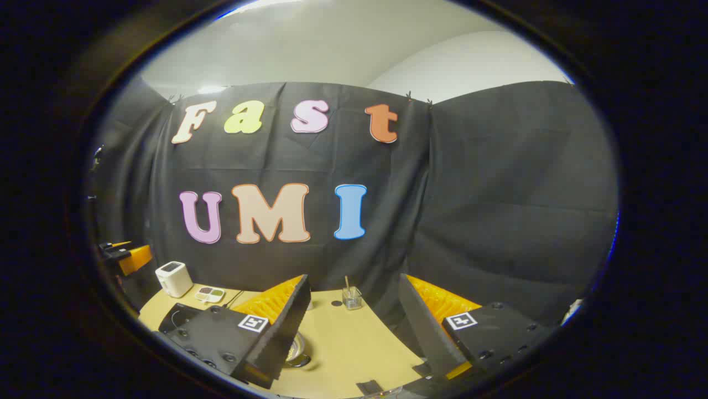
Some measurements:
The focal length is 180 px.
Operator: Is pixel x=391, y=264 at a shallower depth than pixel x=249, y=130?
Robot: No.
Operator: Is pixel x=352, y=208 at a shallower depth than pixel x=410, y=189?
Robot: Yes.
Operator: How much distance separates the camera from pixel x=238, y=251 in centimetres?
Robot: 73.5 cm from the camera.
Operator: camera to pixel x=212, y=271 distance pls
Measure in centimetres.
Robot: The depth is 67.9 cm.
Operator: Guess how far pixel x=228, y=261 is from the lens. Measure in centimetres.
Robot: 71.7 cm from the camera.
